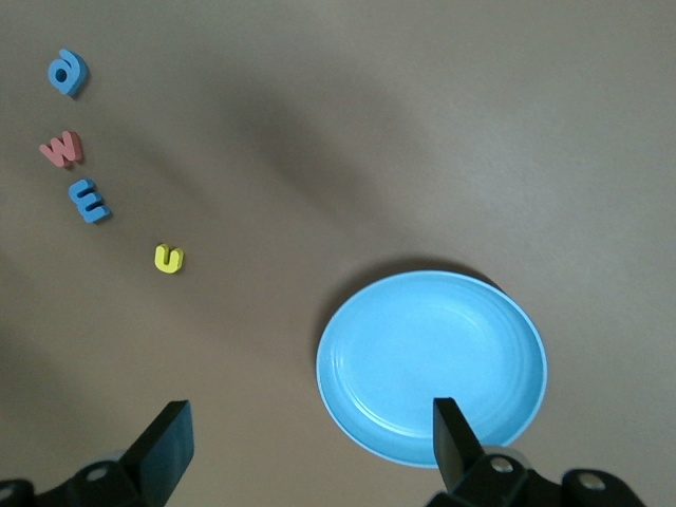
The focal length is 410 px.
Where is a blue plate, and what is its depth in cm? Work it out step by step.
Location: (420, 337)
Edges: (322, 398), (537, 334)
Size in the image = sqrt((537 - 322)^2 + (398 - 334)^2) = 224 px
True size ≈ 19.5 cm
Distance = focal length * true size / size in the image = 410 * 19.5 / 224 = 35.7 cm
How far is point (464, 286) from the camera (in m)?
0.341
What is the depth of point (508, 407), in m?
0.370
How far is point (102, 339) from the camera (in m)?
0.425
